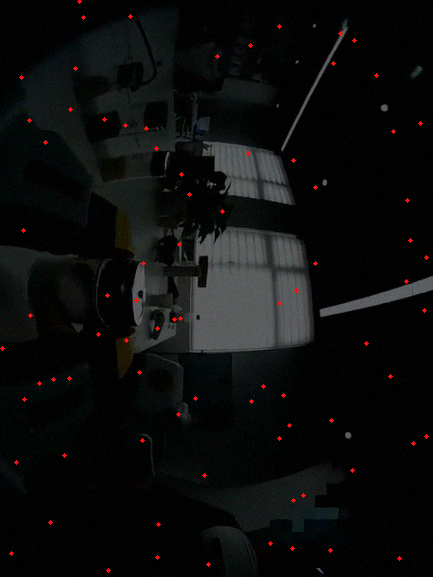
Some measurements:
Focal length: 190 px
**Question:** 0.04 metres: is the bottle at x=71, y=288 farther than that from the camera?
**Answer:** Yep

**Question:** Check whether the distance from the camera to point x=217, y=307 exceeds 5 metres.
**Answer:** Nope

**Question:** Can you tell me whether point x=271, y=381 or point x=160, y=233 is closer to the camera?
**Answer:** point x=160, y=233

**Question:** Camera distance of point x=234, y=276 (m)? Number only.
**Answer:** 2.55

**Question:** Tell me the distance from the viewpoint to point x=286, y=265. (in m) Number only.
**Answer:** 2.69

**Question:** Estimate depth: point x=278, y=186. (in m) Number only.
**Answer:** 3.04

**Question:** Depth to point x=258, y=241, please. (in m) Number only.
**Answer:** 2.72

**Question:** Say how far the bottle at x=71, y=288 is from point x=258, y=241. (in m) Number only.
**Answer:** 2.84

